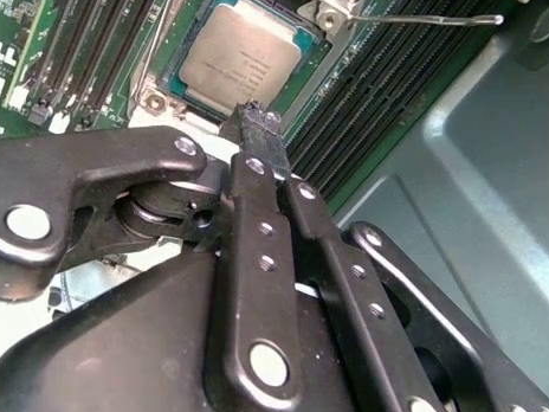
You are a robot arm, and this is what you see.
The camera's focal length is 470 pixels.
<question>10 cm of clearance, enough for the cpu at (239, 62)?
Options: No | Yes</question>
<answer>Yes</answer>
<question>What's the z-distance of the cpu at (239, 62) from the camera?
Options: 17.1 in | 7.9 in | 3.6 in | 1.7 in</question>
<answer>7.9 in</answer>
